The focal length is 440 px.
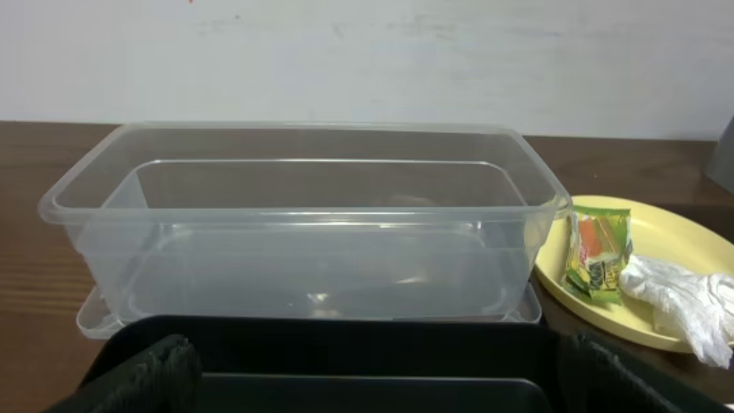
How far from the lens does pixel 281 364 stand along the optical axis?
0.275 m

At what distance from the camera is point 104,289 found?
0.950 ft

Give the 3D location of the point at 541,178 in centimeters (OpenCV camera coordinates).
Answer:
(11.7, -1.9, 29.4)

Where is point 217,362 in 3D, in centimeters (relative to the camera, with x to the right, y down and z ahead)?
(-9.2, 9.6, 27.3)

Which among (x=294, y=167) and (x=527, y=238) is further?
(x=294, y=167)

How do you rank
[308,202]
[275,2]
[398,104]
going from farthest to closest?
[398,104] > [275,2] > [308,202]

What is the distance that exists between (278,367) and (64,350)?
145 mm

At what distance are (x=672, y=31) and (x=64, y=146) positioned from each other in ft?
2.593

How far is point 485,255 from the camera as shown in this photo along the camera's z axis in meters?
0.278

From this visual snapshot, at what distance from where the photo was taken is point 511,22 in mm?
548

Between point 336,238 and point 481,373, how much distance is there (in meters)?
0.124

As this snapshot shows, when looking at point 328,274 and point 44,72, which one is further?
point 44,72

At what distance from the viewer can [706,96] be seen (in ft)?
1.981

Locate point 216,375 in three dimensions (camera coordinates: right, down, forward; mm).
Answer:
(-93, 104, 273)

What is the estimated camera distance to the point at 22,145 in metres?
0.549

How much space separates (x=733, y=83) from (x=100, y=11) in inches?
33.08

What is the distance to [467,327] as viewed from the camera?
0.267 metres

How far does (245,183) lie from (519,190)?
0.228 m

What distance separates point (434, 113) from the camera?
61.0 cm

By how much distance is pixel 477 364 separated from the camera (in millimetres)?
274

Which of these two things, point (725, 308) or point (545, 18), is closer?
point (725, 308)

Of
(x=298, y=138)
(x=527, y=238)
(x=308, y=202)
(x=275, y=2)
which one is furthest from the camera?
(x=275, y=2)

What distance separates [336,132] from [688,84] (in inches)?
21.09
